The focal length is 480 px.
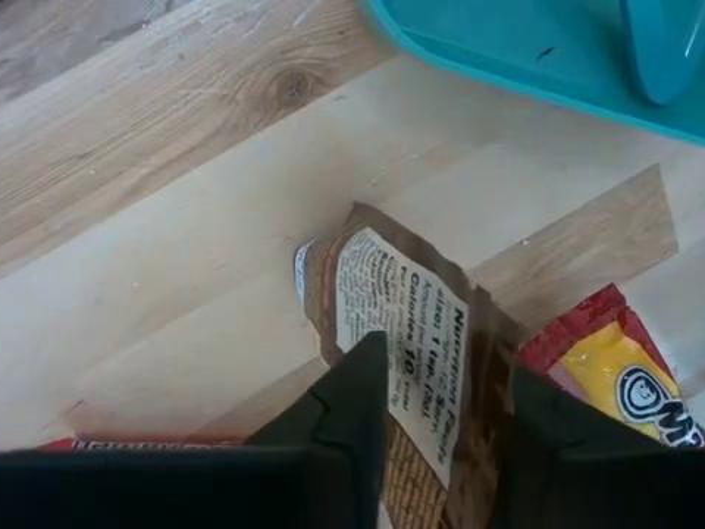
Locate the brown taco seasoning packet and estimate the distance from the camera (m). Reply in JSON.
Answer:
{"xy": [413, 373], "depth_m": 0.098}

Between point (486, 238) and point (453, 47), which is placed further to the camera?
point (486, 238)

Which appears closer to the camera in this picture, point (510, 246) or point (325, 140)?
point (325, 140)

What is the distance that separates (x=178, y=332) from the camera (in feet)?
0.60

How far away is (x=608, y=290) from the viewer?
0.17 metres

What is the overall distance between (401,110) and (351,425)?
0.13 m

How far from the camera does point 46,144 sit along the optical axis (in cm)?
15.7

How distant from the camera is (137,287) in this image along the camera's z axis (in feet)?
0.58

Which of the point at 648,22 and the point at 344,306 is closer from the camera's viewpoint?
the point at 344,306

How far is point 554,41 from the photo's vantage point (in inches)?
6.59

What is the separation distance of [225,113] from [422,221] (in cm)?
8.0

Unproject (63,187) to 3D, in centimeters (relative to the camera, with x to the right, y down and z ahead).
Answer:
(-9.5, -2.5, 16.1)

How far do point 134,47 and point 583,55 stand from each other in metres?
0.15

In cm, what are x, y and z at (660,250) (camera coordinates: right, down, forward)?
(13.9, -0.6, 20.6)

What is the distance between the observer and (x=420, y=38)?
159mm

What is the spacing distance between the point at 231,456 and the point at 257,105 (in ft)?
0.48

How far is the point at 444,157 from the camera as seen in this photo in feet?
0.58

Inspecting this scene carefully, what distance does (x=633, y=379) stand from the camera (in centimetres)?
17.5
